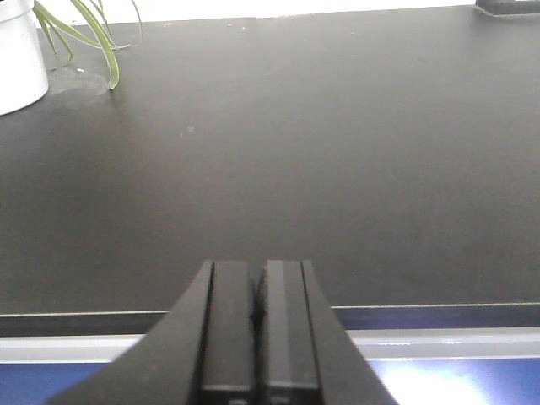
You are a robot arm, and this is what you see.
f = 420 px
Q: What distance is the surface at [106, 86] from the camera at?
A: ~22.9 inches
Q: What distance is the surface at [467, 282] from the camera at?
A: ~10.4 inches
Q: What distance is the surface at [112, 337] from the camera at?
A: ~10.8 inches
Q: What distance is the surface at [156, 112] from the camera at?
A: ~19.8 inches
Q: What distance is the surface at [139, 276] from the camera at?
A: ~11.3 inches
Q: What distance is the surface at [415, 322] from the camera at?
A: ~10.1 inches
